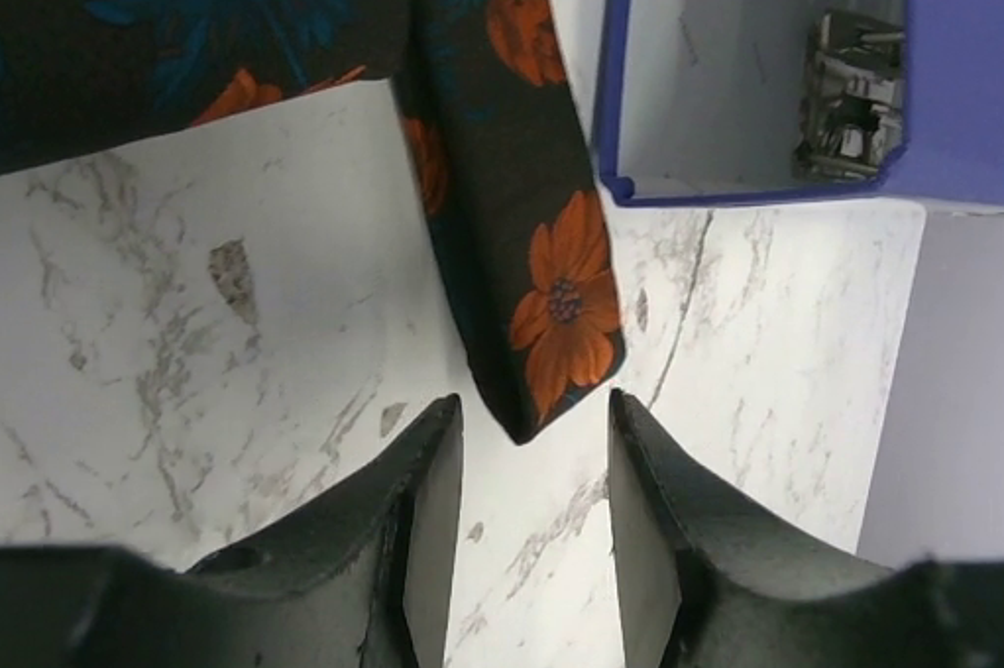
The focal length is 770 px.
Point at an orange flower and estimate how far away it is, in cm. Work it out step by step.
Location: (566, 317)
Opposite edges: (564, 209), (564, 391)
Span in the image = 391 − 209 = 182 px
Physical span ≈ 3.9 cm
Distance = focal length × physical span / span in the image = 770 × 3.9 / 182 = 16.5 cm
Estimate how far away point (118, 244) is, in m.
0.12
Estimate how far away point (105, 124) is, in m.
0.08
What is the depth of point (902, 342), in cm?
48.5
